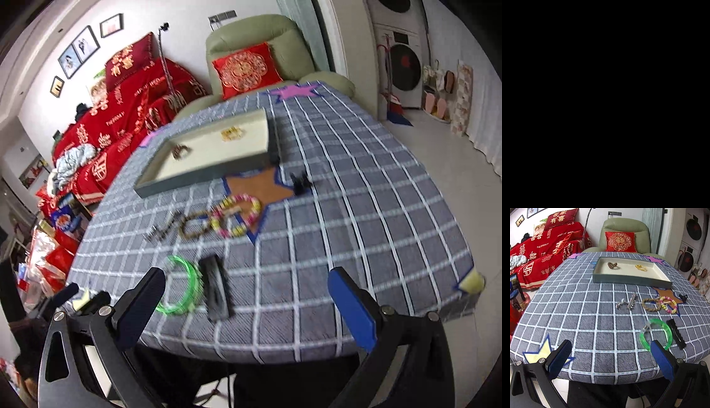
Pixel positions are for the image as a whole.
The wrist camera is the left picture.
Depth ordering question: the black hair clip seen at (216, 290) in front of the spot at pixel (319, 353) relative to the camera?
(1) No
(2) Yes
(1)
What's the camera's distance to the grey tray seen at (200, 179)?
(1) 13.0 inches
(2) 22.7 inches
(1)
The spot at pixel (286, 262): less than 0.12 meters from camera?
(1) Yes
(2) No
(2)
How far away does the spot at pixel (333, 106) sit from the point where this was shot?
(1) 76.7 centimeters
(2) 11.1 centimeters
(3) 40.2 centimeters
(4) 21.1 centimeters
(3)
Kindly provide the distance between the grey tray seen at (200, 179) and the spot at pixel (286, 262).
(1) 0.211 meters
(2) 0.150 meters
(1)
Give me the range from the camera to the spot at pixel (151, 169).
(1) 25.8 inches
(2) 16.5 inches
(2)
